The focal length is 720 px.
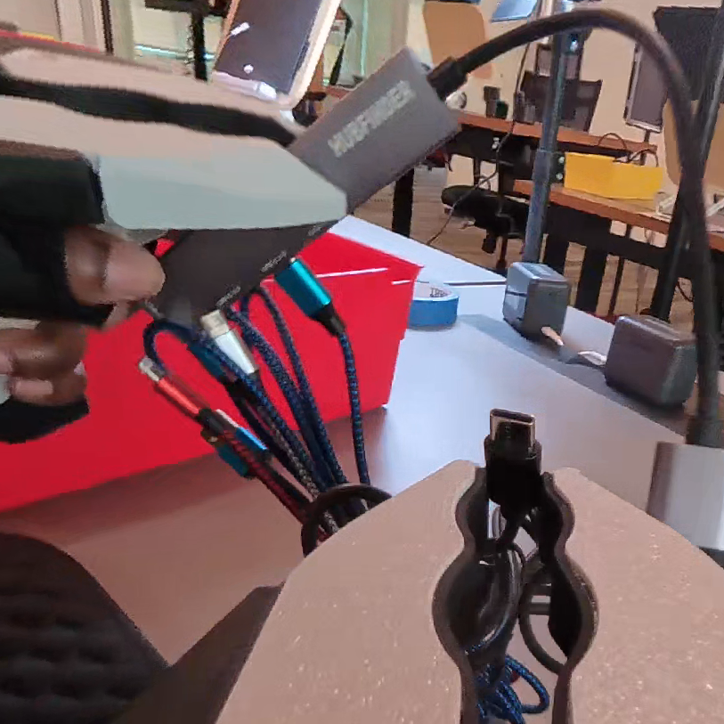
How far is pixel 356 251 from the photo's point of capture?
551 mm

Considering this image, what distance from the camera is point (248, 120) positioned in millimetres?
214

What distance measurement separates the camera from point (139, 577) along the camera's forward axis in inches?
13.10

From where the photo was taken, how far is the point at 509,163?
2680 millimetres

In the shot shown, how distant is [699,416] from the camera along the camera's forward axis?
5.69 inches

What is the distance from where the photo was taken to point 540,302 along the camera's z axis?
730 mm

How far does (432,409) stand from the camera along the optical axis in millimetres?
542

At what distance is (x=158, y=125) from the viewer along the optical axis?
204 mm

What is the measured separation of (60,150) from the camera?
0.186 meters
